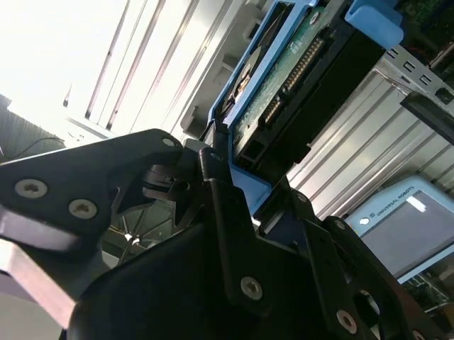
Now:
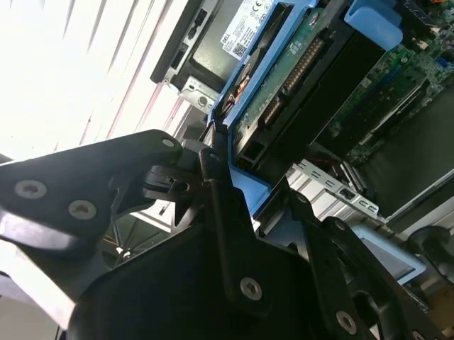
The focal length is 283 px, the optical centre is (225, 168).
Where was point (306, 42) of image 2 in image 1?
moved
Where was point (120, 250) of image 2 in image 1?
[129, 237]
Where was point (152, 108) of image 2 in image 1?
[183, 33]
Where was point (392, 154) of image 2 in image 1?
out of view
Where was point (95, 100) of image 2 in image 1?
[117, 26]
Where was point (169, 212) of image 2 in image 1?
hidden
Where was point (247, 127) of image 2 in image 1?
moved
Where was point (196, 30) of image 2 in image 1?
out of view
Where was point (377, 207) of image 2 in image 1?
out of view
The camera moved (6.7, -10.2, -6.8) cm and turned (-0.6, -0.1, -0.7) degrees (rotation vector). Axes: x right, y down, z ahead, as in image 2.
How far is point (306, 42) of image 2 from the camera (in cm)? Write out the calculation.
Match in image 1: it moved, so can't triangulate
Depth ≈ 11.8 cm
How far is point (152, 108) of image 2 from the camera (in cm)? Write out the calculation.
Match in image 1: (183, 33)
Lens distortion: small
Without the rotation = (183, 33) rotated by (0.6, 0.1, 0.7) degrees = (185, 29)
Parallax in y = 29 - 108 = -79 px
Pixels from centre = 29 - 168 = -139 px
Depth = (focal length · move down - pixels from centre · move ahead) / parallax = (283 · (-10.2) - (-139) · (-6.8)) / (-79) = (-2886.6 - 945.2) / (-79) = -3831.8 / (-79) = 48.5 cm
